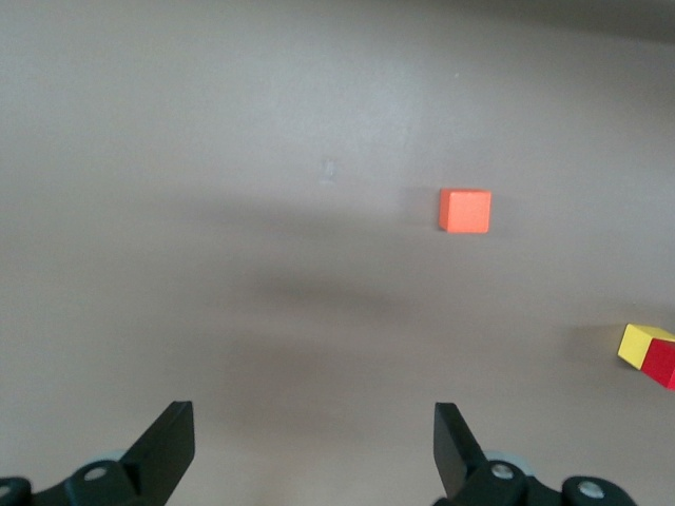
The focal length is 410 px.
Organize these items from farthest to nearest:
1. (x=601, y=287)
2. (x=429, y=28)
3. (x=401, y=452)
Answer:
(x=401, y=452)
(x=601, y=287)
(x=429, y=28)

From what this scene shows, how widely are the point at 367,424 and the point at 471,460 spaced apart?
540mm

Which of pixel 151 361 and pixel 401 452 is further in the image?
pixel 401 452

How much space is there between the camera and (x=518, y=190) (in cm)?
53.4

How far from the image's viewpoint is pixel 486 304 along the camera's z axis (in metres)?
0.572

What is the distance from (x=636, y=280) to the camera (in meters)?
0.563

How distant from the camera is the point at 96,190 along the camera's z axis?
1.749 feet

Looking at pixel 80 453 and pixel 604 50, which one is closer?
pixel 604 50

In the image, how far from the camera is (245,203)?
53.8 centimetres

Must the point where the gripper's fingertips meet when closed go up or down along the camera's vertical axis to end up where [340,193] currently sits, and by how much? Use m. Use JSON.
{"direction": "up", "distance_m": 0.146}

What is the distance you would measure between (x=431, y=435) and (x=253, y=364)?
292 millimetres

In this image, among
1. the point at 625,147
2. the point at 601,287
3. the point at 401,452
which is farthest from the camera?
the point at 401,452

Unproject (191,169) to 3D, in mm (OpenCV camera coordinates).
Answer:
(-193, -114, 527)

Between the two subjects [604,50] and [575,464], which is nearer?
[604,50]

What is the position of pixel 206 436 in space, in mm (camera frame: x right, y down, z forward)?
(-206, 275, 623)

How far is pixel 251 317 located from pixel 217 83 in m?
0.310

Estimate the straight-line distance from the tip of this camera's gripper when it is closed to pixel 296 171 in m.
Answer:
0.405

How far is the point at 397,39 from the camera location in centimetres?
48.9

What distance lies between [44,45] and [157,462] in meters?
0.575

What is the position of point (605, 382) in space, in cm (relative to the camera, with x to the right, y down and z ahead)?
(39.4, 18.5, 60.2)

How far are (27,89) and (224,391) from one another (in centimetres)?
47.2

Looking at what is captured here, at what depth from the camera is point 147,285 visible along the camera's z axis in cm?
56.5

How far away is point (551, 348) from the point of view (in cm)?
58.8

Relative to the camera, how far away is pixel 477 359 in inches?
23.30

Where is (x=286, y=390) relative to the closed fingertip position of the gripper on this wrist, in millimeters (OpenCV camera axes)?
(-70, 135, 440)

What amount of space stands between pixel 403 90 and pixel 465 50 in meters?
0.087

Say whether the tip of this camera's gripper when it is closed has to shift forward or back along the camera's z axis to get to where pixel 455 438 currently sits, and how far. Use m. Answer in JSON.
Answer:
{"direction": "back", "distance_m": 0.041}
